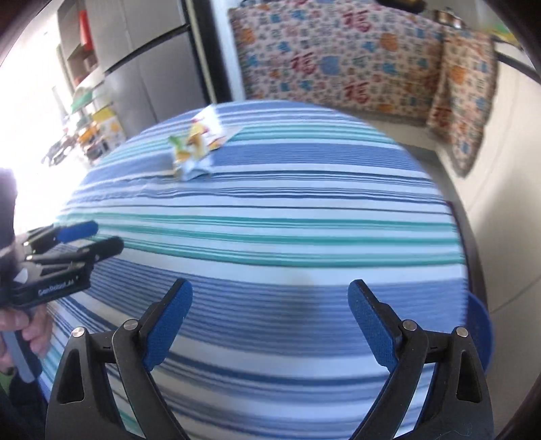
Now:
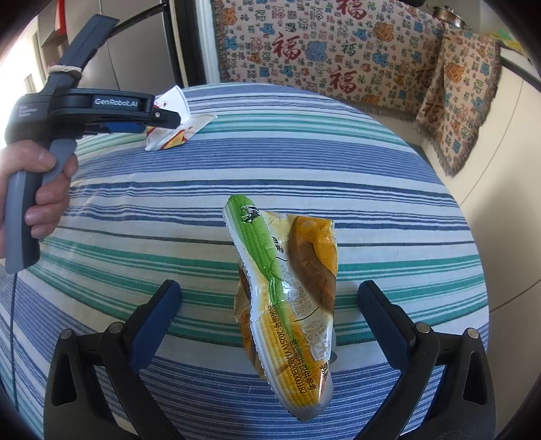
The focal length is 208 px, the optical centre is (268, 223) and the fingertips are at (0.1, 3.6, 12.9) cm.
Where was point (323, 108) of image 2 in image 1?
[326, 120]
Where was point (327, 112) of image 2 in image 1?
[329, 123]
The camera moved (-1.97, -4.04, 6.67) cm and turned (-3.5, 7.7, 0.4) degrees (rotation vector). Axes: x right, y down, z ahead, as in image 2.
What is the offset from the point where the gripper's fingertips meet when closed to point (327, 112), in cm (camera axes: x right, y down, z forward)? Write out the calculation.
In image 1: (329, 123)
Lens distortion: large, but it has little effect on this depth
Without the rotation = (329, 123) rotated by (3.5, -7.7, -0.4) degrees = (300, 110)
Disparity in x = 300 - 327 = -27 px
Pixels from centre = 300 - 268 = 32 px
Depth = (focal length * move right - pixels from centre * move ahead) / disparity = (208 * (-1.97) - 32 * 6.67) / (-27) = (-409.76 - 213.44) / (-27) = -623.2 / (-27) = 23.1 cm
Right of the camera: about 7.6 cm
Down from the camera: about -14.2 cm
Offset = (right, down, depth) - fingertips = (7.6, -14.2, 23.1) - (0.1, 3.6, 12.9) = (7.5, -17.8, 10.2) cm
Is that point where the fingertips would close? no
